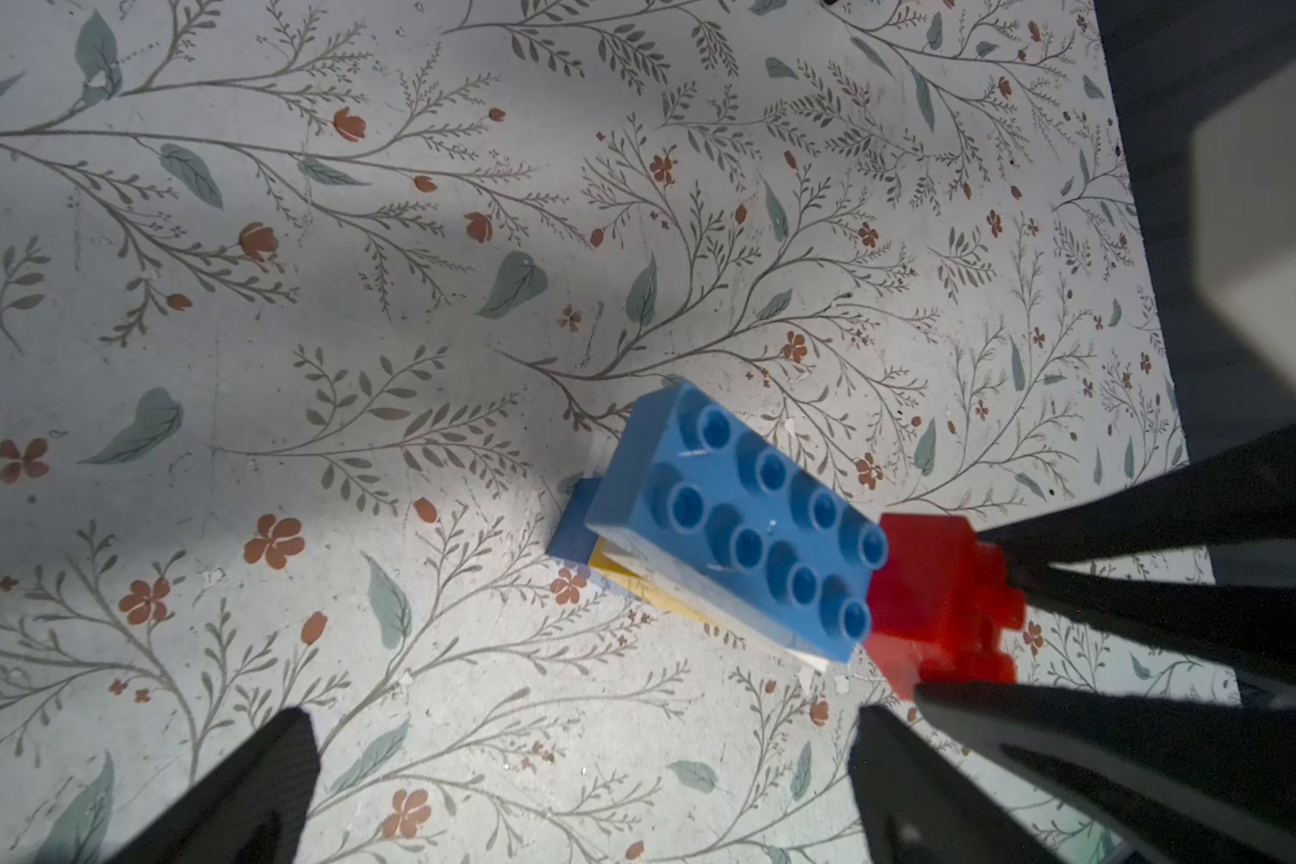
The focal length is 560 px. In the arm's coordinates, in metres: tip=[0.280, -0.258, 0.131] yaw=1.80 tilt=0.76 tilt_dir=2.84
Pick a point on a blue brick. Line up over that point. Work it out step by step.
Blue brick: pixel (704, 499)
Spot straight below the gripper: (437, 623)
Offset right in the picture: about 0.024 m
Offset up in the picture: about 0.037 m
Picture right, in the arm's axes = (cos(yaw), sin(yaw)) = (cos(1.80), sin(1.80)) = (-0.227, 0.974)
Picture up, in the arm's axes = (-sin(yaw), cos(yaw)) = (-0.974, -0.227)
Move = offset right * picture right + offset up * picture up = 0.024 * (-0.227, 0.974) + 0.037 * (-0.974, -0.227) = (-0.041, 0.015) m
Target = tip + move = (0.280, -0.258) + (-0.041, 0.015) = (0.239, -0.243) m
Length of the move = sqrt((-0.041)^2 + 0.015^2) = 0.044 m
Lined up already (within 0.02 m)? 0.044 >= 0.02, so no
